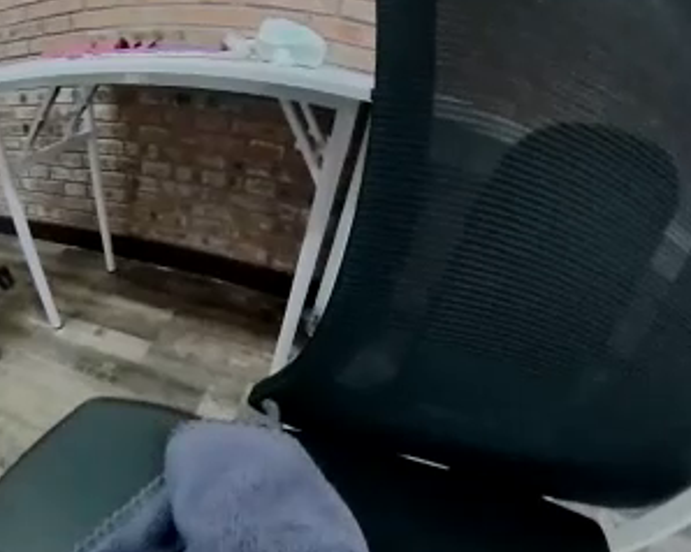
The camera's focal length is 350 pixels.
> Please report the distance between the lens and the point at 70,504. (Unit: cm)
7.4 cm
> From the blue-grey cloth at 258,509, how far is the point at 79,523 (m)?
0.064 m
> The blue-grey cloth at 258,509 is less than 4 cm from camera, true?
no
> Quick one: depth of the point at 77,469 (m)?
0.085 m
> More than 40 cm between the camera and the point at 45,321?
yes
